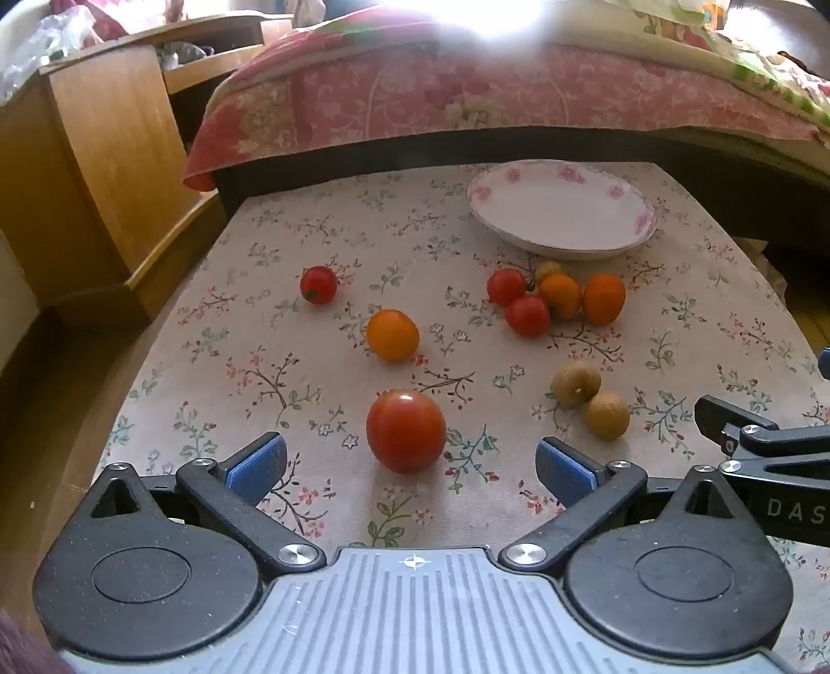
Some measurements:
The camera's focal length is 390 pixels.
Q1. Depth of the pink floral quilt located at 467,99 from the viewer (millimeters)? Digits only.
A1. 387

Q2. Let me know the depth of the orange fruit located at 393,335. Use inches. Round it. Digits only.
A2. 10

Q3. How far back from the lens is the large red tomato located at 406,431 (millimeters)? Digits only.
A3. 181

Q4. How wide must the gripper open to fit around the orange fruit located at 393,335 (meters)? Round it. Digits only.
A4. 0.04

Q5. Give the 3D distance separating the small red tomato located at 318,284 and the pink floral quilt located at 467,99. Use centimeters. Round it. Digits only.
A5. 30

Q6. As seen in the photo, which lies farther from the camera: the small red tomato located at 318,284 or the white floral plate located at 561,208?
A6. white floral plate

